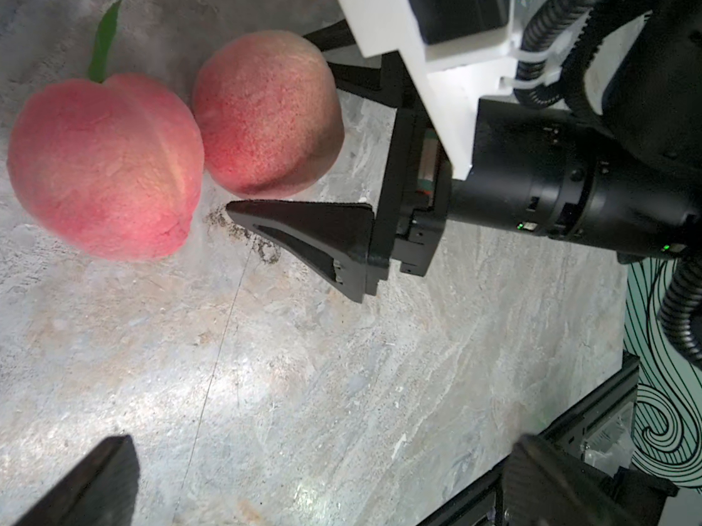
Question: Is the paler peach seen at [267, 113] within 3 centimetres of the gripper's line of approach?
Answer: No.

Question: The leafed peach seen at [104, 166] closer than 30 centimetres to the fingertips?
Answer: Yes.

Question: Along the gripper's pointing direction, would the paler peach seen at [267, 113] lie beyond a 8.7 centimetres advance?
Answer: Yes.

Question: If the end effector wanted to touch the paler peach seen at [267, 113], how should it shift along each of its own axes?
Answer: Left by 2.3 centimetres; up by 3.9 centimetres; forward by 13.3 centimetres.

